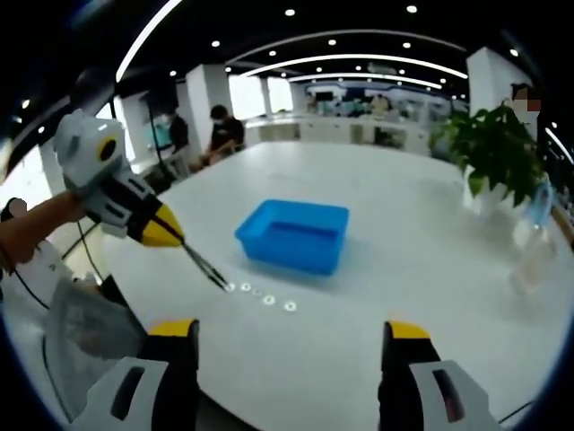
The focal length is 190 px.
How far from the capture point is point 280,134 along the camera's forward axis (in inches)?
123.50

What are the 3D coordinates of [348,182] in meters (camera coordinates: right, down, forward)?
(0.179, -0.140, 0.546)

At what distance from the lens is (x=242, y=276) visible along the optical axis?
299 mm

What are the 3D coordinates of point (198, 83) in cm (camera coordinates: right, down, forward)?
(-163.3, -262.5, 237.1)

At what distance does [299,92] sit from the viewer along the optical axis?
4819mm

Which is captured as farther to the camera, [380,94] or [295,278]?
[380,94]

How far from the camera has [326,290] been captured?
0.262 metres

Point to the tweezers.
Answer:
(204, 266)

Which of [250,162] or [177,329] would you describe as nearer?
[177,329]

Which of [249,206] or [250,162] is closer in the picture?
[249,206]

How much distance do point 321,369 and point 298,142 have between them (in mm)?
1164

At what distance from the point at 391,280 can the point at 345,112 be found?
5295 mm

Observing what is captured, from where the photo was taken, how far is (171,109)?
125.3 cm

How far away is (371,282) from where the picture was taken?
26.0cm

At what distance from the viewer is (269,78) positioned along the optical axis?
415.1 cm

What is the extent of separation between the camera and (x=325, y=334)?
0.678 feet

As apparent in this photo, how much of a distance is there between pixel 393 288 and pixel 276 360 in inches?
7.53

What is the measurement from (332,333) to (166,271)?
1.060 feet
